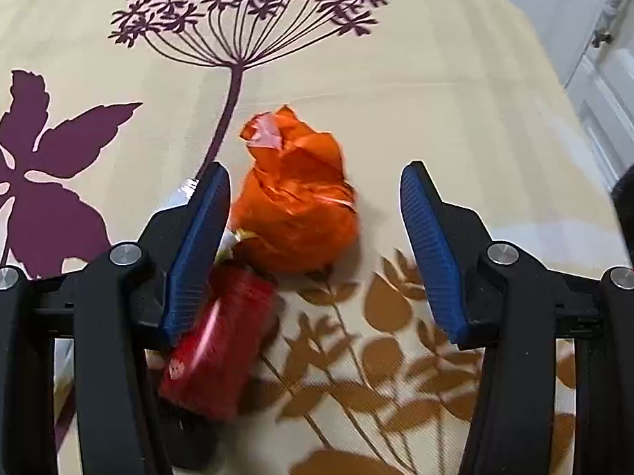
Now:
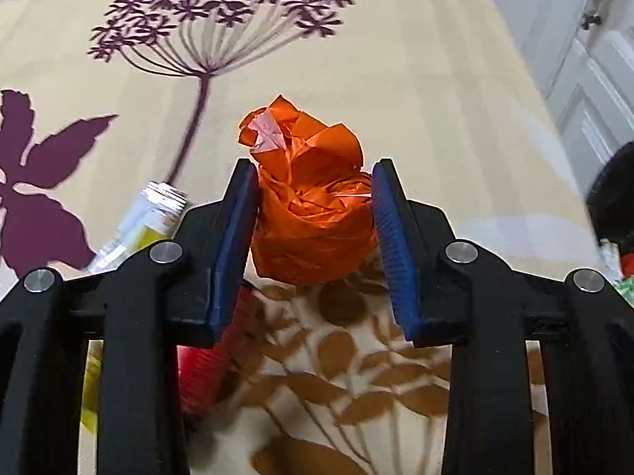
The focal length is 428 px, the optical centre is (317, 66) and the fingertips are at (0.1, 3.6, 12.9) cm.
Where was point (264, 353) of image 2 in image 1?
[307, 361]
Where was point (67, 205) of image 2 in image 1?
[85, 197]
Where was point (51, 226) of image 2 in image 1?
[66, 219]
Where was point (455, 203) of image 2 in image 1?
[491, 206]
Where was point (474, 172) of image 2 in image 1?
[510, 176]
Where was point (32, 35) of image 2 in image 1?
[46, 15]
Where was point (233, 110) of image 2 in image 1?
[265, 104]
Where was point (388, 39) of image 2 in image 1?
[422, 41]
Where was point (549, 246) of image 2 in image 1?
[580, 250]
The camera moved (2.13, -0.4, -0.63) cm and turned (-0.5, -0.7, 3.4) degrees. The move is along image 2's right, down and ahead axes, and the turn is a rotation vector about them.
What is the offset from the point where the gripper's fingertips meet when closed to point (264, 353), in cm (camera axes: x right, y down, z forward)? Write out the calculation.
In image 1: (307, 361)
Lens distortion: too large to triangulate
Depth ≈ 12.2 cm
Right of the camera ≈ -1.8 cm
Down from the camera ≈ 9.9 cm
Offset = (right, down, depth) - fingertips = (-1.8, 9.9, 12.2) - (0.1, 3.6, 12.9) = (-1.9, 6.3, -0.7) cm
Between the fingers? no
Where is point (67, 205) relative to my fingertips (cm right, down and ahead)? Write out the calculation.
In image 1: (85, 197)
Lens distortion: too large to triangulate
Depth ≈ 16.5 cm
Right of the camera ≈ -11.5 cm
Down from the camera ≈ 6.4 cm
Offset = (right, down, depth) - fingertips = (-11.5, 6.4, 16.5) - (0.1, 3.6, 12.9) = (-11.6, 2.8, 3.6) cm
Between the fingers? no
